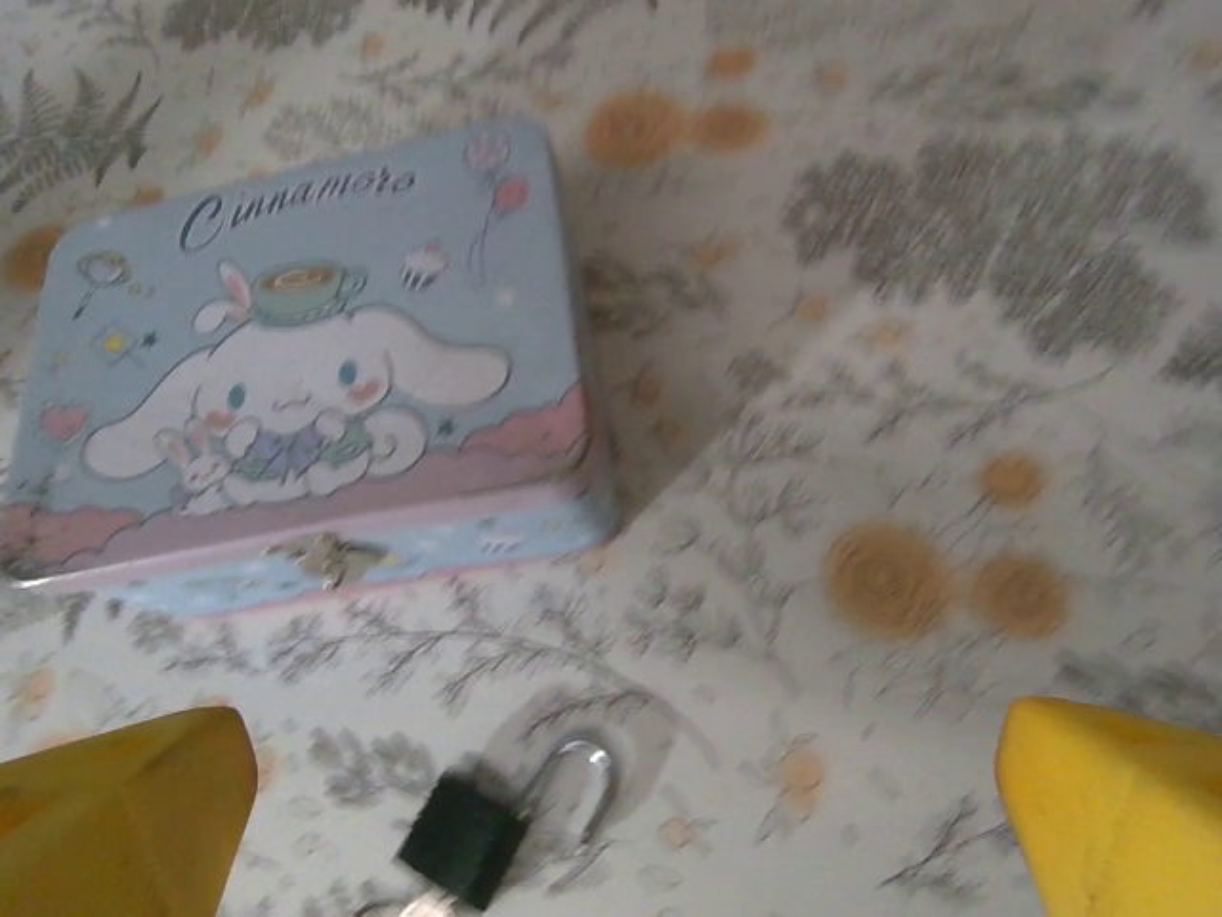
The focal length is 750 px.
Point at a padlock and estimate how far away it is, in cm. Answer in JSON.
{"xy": [461, 841], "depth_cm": 22.0}
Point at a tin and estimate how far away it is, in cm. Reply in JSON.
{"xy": [289, 383], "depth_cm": 21.4}
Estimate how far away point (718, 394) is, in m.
0.275
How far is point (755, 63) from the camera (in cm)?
33.3
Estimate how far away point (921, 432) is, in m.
0.257
